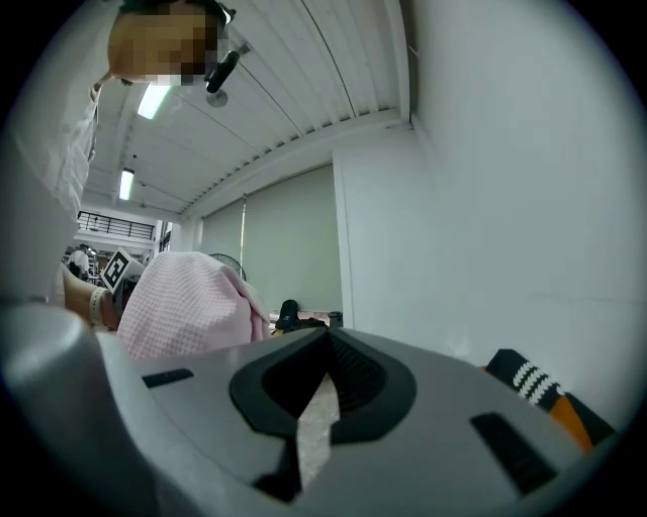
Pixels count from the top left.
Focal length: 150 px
### If you measured from the camera, would the spot at pixel (334, 249) or the spot at pixel (218, 197) be closer?
The spot at pixel (334, 249)

### What distance separates the spot at pixel (201, 231) from the camera in metres? A rough figure will do.
Roughly 3.1 m

### I'd like to know the distance between the spot at pixel (333, 114) and the spot at pixel (334, 249). Measure in metres. A rough figure will do.
Roughly 1.6 m

### How much is the distance from the spot at pixel (277, 212) to the spot at pixel (455, 230) in metres? A rough figure will do.
Roughly 2.1 m

### Estimate how far the spot at pixel (315, 294) lies from the spot at pixel (201, 231) in the physical scene. Measure in metres. A rough figure will do.
Roughly 3.3 m

### Need depth of the spot at pixel (315, 294) from the camera. Measure in metres. A rough figure will do.
Roughly 1.7 m

